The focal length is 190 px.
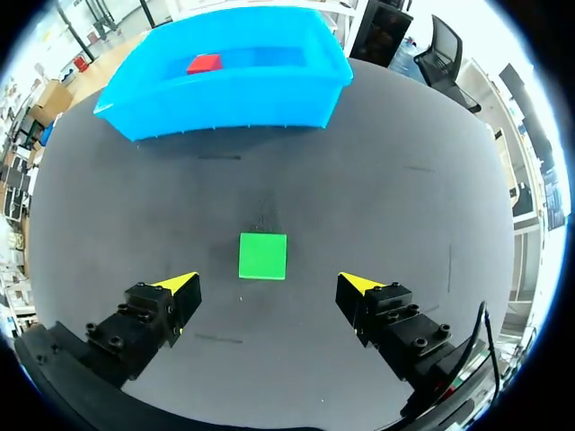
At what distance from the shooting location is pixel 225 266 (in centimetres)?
13.8

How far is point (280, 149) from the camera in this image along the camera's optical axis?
0.520 ft

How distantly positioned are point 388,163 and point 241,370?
235 millimetres

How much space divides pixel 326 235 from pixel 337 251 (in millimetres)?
16

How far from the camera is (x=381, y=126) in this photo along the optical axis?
0.553 ft

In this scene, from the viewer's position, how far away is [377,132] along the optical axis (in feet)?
0.546

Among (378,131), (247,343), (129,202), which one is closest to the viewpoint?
(247,343)

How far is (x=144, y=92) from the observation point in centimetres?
9.5

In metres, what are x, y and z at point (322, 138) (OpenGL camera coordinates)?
(0.042, 0.065, -0.162)

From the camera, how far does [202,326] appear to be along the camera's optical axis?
0.127 meters

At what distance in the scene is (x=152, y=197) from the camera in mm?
147

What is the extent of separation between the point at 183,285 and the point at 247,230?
7.2 cm

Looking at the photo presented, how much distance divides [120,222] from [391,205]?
260 mm

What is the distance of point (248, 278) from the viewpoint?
13.7 centimetres

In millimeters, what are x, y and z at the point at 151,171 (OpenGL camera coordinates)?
(-122, 38, -152)

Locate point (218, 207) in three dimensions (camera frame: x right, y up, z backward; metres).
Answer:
(-0.047, 0.002, -0.147)

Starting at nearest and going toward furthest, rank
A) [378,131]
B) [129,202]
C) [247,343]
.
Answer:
[247,343]
[129,202]
[378,131]

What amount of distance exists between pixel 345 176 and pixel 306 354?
157 millimetres

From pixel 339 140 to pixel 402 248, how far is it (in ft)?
0.381

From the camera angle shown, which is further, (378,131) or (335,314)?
(378,131)

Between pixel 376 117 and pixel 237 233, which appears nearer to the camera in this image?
pixel 237 233

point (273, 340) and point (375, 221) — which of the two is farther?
point (375, 221)

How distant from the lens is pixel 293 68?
0.318 ft
